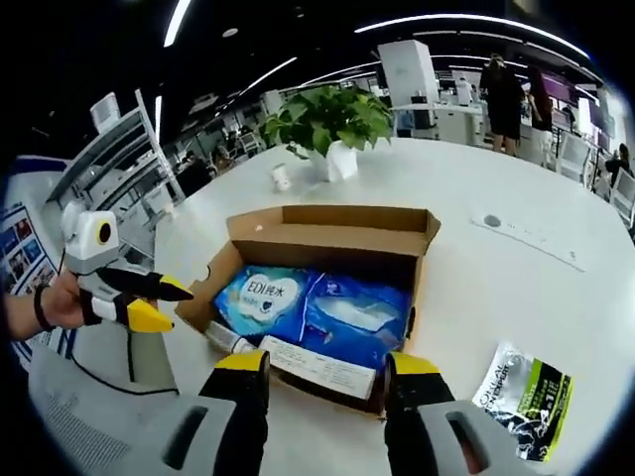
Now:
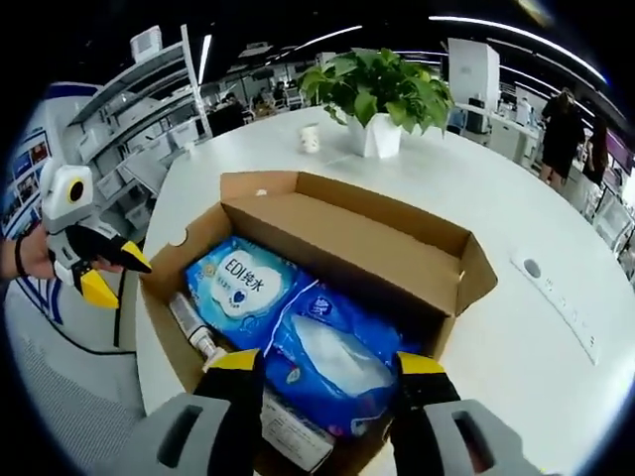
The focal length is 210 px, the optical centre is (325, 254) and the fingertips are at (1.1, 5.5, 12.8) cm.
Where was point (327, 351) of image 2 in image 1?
[346, 315]
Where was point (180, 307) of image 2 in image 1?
[215, 331]
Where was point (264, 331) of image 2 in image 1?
[295, 320]
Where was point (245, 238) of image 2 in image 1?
[257, 264]
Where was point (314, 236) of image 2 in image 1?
[312, 241]
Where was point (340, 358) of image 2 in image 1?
[357, 315]
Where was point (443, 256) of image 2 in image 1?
[412, 233]
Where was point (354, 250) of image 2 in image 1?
[344, 243]
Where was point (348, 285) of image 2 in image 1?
[347, 267]
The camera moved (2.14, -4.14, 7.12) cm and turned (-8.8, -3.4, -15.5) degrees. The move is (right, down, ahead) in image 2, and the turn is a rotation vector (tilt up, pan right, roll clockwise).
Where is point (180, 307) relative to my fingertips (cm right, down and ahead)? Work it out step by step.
Match in image 1: (215, 331)
Lens distortion: too large to triangulate
Depth ≈ 21.3 cm
Right of the camera ≈ -18.4 cm
Down from the camera ≈ 6.7 cm
Offset = (right, down, depth) − fingertips = (-18.4, 6.7, 21.3) − (1.1, 5.5, 12.8) = (-19.5, 1.2, 8.5) cm
Would closing now pinch that exact spot? no
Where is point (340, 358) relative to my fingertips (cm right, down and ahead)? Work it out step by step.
Match in image 1: (357, 315)
Lens distortion: too large to triangulate
Depth ≈ 14.6 cm
Right of the camera ≈ 1.1 cm
Down from the camera ≈ 7.9 cm
Offset = (right, down, depth) − fingertips = (1.1, 7.9, 14.6) − (1.1, 5.5, 12.8) = (0.0, 2.4, 1.8) cm
Would closing now pinch that exact spot? no
